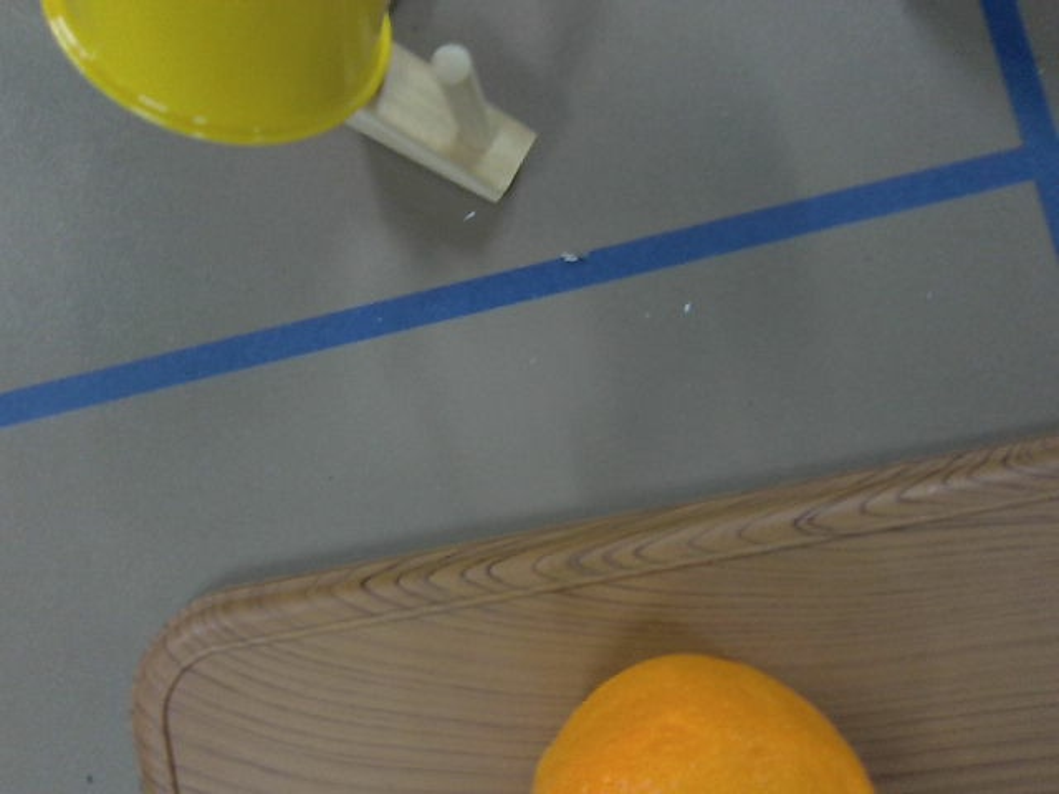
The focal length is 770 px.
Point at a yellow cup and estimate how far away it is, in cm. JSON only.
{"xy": [219, 70], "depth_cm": 15.4}
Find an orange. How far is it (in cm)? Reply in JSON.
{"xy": [685, 723], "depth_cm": 15.4}
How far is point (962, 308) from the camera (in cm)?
21.4
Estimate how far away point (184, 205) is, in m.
0.23
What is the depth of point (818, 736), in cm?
16.0
